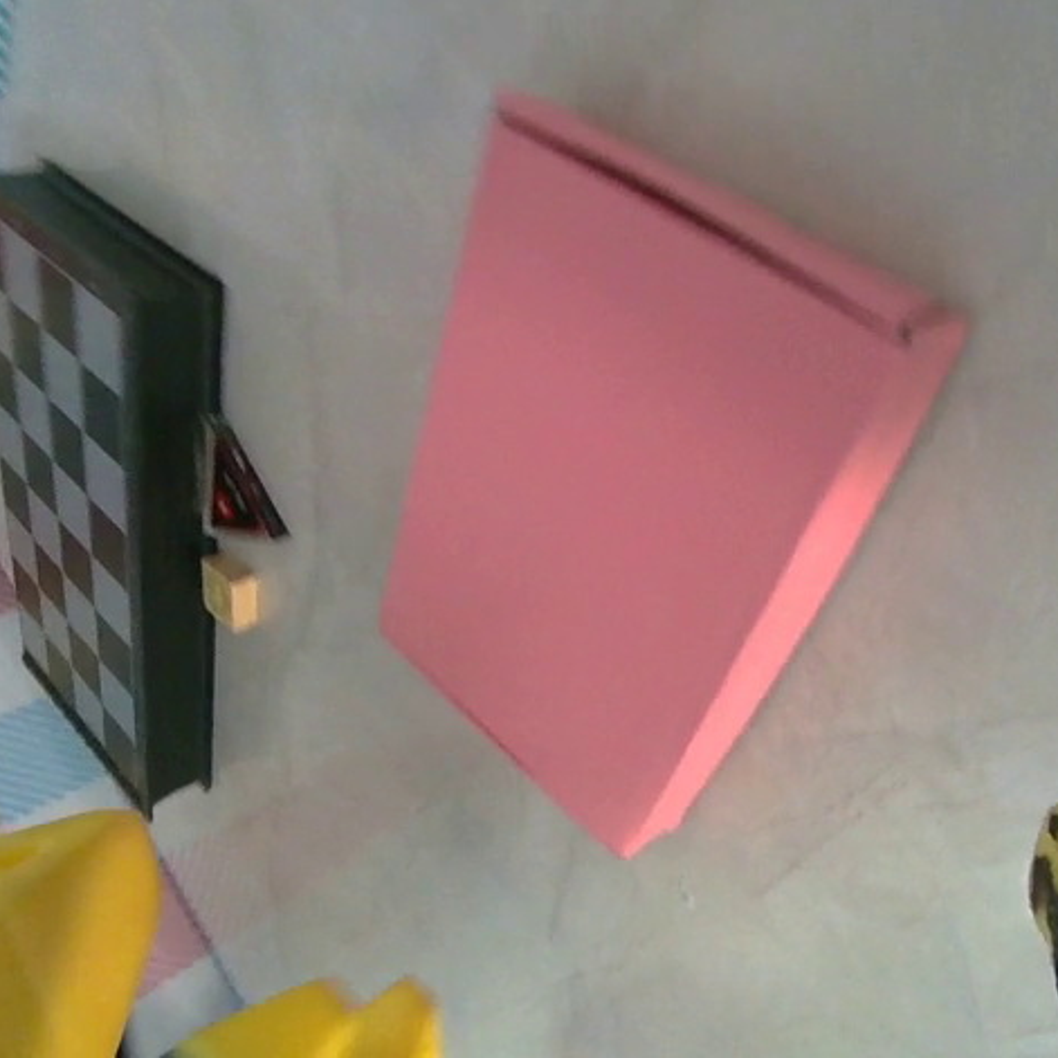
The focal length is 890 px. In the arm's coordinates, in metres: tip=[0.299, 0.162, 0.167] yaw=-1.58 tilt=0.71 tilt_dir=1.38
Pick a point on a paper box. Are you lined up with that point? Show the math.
Paper box: pixel (634, 452)
Where the gripper would land if it went straight down: (1023, 495)
Error right in the image ≈ -0.088 m
Error up in the image ≈ 0.003 m
Image right, in the arm's axes = (cos(yaw), sin(yaw)) = (cos(-1.58), sin(-1.58)) = (-0.009, -1.000)
Image up, in the arm's axes = (-sin(yaw), cos(yaw)) = (1.000, -0.009)
Move = error right × image right + error up × image up = -0.088 × (-0.009, -1.000) + 0.003 × (1.000, -0.009) = (0.004, 0.088) m
Goal = tip + move = (0.299, 0.162) + (0.004, 0.088) = (0.303, 0.250) m
Distance to move = √(0.004² + 0.088²) = 0.088 m
Lined up (within 0.02 m)? 0.088 ≥ 0.02, so no
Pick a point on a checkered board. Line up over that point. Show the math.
Checkered board: pixel (95, 475)
Where the gripper would land if it went straight down: (1023, 495)
Error right in the image ≈ -0.423 m
Error up in the image ≈ -0.059 m (measured in the arm's xy plane; from this camera angle, the point appears above the landing spot)
Image right, in the arm's axes = (cos(yaw), sin(yaw)) = (cos(-1.58), sin(-1.58)) = (-0.009, -1.000)
Image up, in the arm's axes = (-sin(yaw), cos(yaw)) = (1.000, -0.009)
Move = error right × image right + error up × image up = -0.423 × (-0.009, -1.000) + (-0.059) × (1.000, -0.009) = (-0.055, 0.424) m
Goal = tip + move = (0.299, 0.162) + (-0.055, 0.424) = (0.244, 0.586) m
Distance to move = √((-0.055)² + 0.424²) = 0.428 m
Lined up before the move (within 0.02 m)? 0.428 ≥ 0.02, so no
